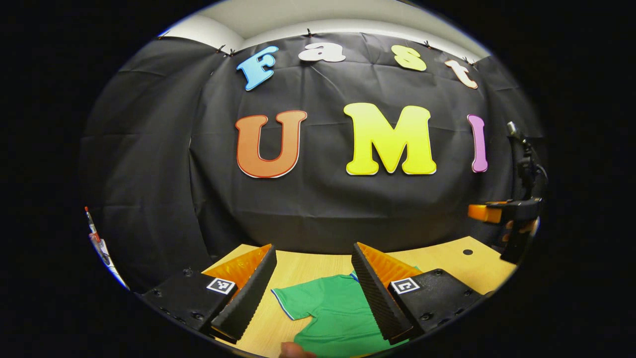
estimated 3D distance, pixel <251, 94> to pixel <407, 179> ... 75.6 cm
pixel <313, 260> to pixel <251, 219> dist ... 29.0 cm
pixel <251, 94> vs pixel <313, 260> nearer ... Pixel <313, 260>
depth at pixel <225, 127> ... 57.0 cm
